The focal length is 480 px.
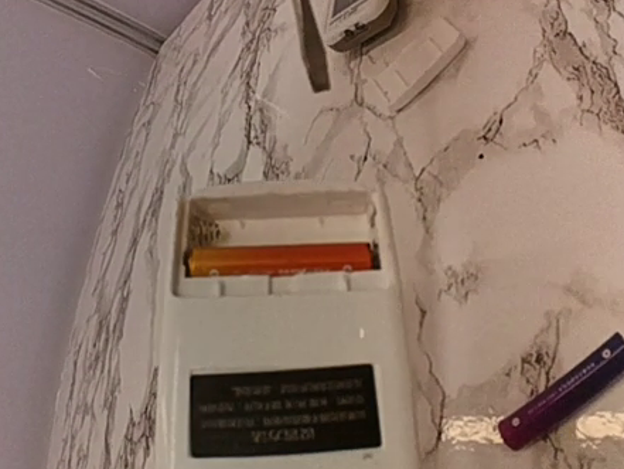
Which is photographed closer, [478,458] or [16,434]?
[478,458]

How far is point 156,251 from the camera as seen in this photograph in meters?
0.402

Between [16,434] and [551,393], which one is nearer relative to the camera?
[551,393]

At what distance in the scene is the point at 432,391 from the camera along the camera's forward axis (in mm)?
152

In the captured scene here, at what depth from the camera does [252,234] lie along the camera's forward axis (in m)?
0.120

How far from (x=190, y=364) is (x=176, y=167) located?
372 millimetres

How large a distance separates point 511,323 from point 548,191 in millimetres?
45

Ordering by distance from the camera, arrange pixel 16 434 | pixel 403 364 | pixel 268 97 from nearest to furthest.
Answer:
pixel 403 364 → pixel 268 97 → pixel 16 434

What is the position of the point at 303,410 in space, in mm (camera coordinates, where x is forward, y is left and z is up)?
(88, 1, -34)

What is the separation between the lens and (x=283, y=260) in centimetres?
10.9

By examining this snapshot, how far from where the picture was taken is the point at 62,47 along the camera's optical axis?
0.691 metres

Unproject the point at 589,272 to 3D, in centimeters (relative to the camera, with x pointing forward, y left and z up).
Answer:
(12.5, -8.2, -1.0)

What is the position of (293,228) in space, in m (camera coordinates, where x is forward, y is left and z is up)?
(0.121, 0.005, 0.001)

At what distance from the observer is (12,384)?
52.5 centimetres

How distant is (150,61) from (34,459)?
68.3cm

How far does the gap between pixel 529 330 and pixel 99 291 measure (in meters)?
0.491

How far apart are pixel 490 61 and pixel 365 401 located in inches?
6.13

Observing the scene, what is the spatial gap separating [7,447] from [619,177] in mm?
682

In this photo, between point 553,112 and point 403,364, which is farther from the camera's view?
point 553,112

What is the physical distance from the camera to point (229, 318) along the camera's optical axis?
3.84 inches

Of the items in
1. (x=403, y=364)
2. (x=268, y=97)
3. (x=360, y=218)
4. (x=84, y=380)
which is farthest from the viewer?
(x=84, y=380)

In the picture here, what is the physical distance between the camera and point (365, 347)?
0.311 feet

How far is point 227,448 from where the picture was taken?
8.3cm
